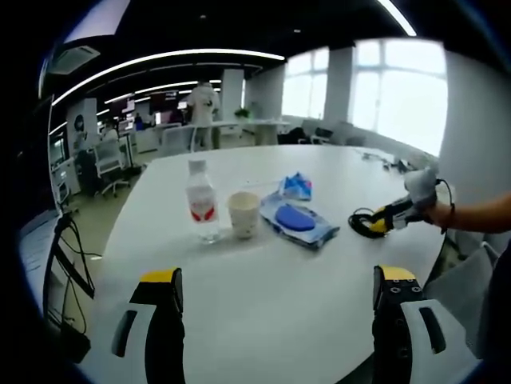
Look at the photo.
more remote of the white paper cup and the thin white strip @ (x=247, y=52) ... the thin white strip
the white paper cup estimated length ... 3.8 inches
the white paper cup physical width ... 2.3 inches
